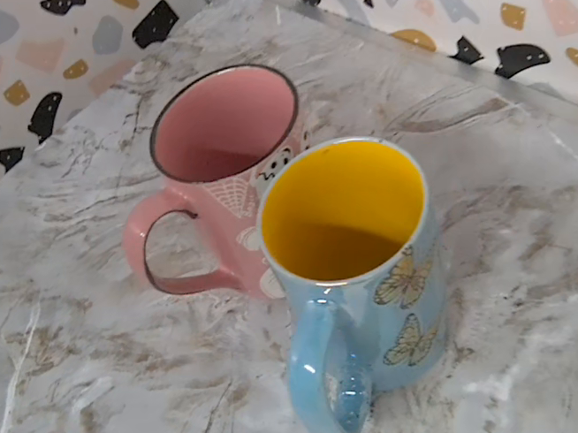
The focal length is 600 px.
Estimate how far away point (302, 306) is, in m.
0.276
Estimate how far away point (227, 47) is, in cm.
57.7
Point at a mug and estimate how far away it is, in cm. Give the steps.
Position in the image: (349, 224)
Edge pixels: (333, 141), (379, 390)
Span in pixels = √((379 − 333)² + (390 − 141)²) = 253 px
Physical span ≈ 13.0 cm
Distance from the camera = focal length × physical span / span in pixels = 600 × 13.0 / 253 = 30.8 cm
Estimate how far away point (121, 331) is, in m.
0.418
